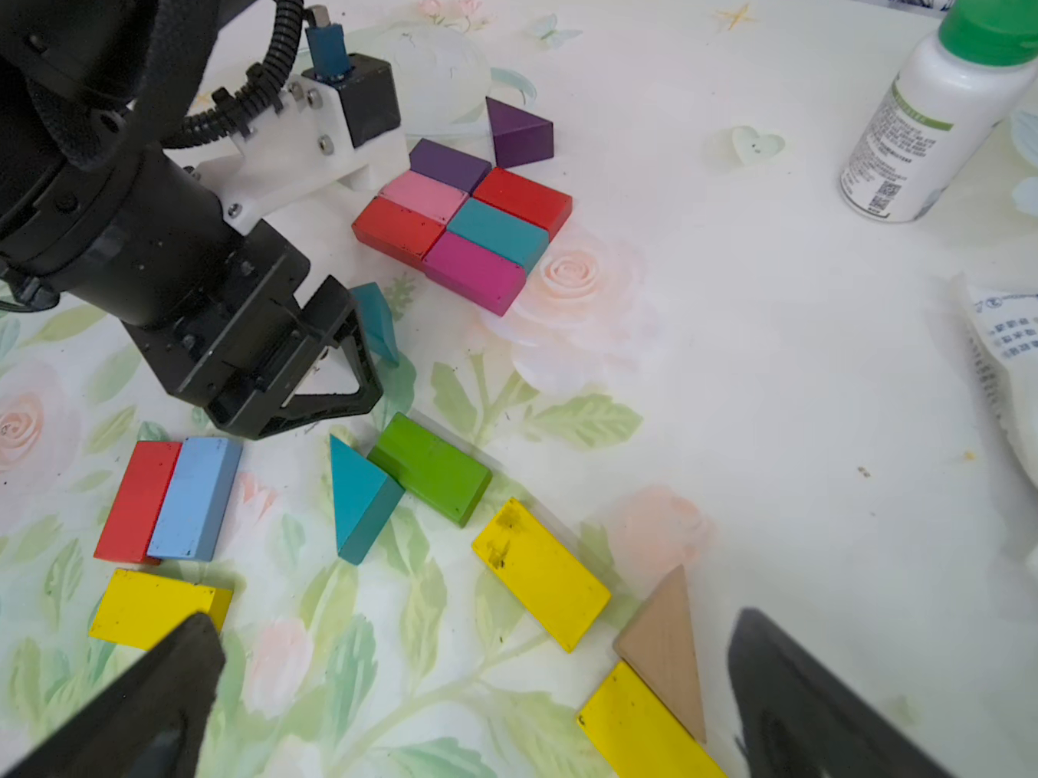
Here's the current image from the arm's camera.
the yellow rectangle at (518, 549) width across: 2.9 centimeters
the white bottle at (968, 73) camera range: 23.4 centimeters
